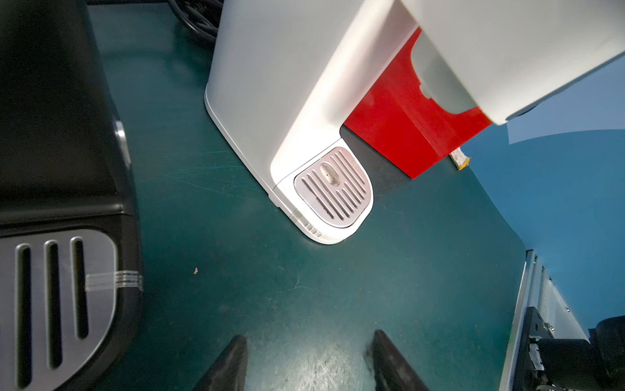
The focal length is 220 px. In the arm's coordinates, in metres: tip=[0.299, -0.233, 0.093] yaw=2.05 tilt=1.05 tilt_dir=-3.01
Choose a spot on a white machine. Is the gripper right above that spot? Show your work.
White machine: at (302, 56)
Going straight down, the gripper lands at: (253, 324)
Offset right in the picture: about -0.019 m (as if seen from straight overhead; perspective puts the point's pixel right of the landing spot)
Offset up in the picture: about 0.129 m
Picture right, in the arm's axes = (cos(yaw), sin(yaw)) = (cos(2.05), sin(2.05)) = (-0.461, 0.887)
Picture up, in the arm's axes = (-sin(yaw), cos(yaw)) = (-0.887, -0.461)
Move = offset right * picture right + offset up * picture up = -0.019 * (-0.461, 0.887) + 0.129 * (-0.887, -0.461) = (-0.106, -0.076) m
Target = tip + move = (0.299, -0.233) + (-0.106, -0.076) = (0.193, -0.309) m
Length of the move = sqrt((-0.106)^2 + (-0.076)^2) = 0.130 m
Lined up (within 0.02 m)? 0.130 >= 0.02, so no
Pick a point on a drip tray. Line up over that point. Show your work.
Drip tray: at (333, 185)
Going straight down, the gripper lands at: (253, 324)
Offset right in the picture: about 0.062 m
Offset up in the picture: about 0.114 m
Picture right, in the arm's axes = (cos(yaw), sin(yaw)) = (cos(2.05), sin(2.05)) = (-0.461, 0.887)
Picture up, in the arm's axes = (-sin(yaw), cos(yaw)) = (-0.887, -0.461)
Move = offset right * picture right + offset up * picture up = 0.062 * (-0.461, 0.887) + 0.114 * (-0.887, -0.461) = (-0.130, 0.002) m
Target = tip + move = (0.299, -0.233) + (-0.130, 0.002) = (0.169, -0.231) m
Length of the move = sqrt((-0.130)^2 + 0.002^2) = 0.130 m
Lined up already (within 0.02 m)? 0.130 >= 0.02, so no
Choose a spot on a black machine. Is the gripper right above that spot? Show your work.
Black machine: at (70, 257)
Going straight down, the gripper lands at: (253, 324)
Offset right in the picture: about -0.102 m
Offset up in the picture: about 0.028 m
Picture right, in the arm's axes = (cos(yaw), sin(yaw)) = (cos(2.05), sin(2.05)) = (-0.461, 0.887)
Picture up, in the arm's axes = (-sin(yaw), cos(yaw)) = (-0.887, -0.461)
Move = offset right * picture right + offset up * picture up = -0.102 * (-0.461, 0.887) + 0.028 * (-0.887, -0.461) = (0.022, -0.103) m
Target = tip + move = (0.299, -0.233) + (0.022, -0.103) = (0.321, -0.336) m
Length of the move = sqrt(0.022^2 + (-0.103)^2) = 0.105 m
Lined up (within 0.02 m)? 0.105 >= 0.02, so no
